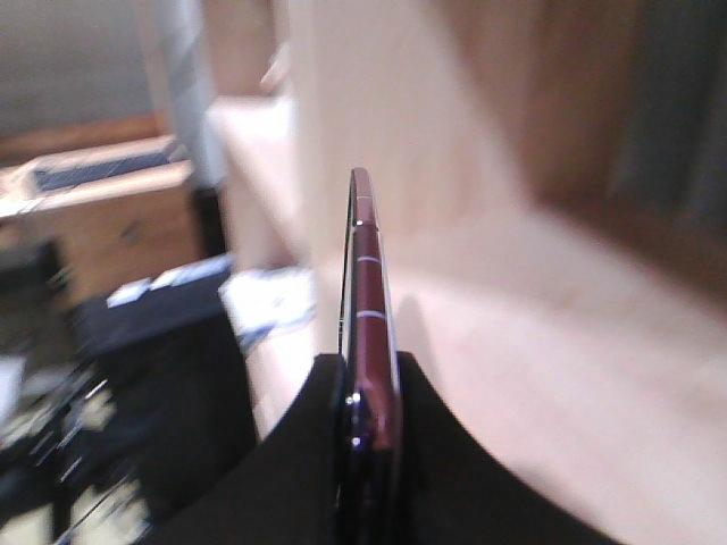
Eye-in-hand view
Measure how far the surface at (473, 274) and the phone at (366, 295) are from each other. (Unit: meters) The surface at (473, 274) and the phone at (366, 295) sit about 0.342 meters from each other.
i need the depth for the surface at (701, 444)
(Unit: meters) The depth of the surface at (701, 444) is 0.281 meters.
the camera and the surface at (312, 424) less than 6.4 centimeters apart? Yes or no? no
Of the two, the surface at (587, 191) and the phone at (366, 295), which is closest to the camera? Of the surface at (587, 191) and the phone at (366, 295), the camera is closer to the phone at (366, 295).
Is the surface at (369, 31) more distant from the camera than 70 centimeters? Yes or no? no
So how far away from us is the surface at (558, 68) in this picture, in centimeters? The depth of the surface at (558, 68) is 46.2 centimeters.
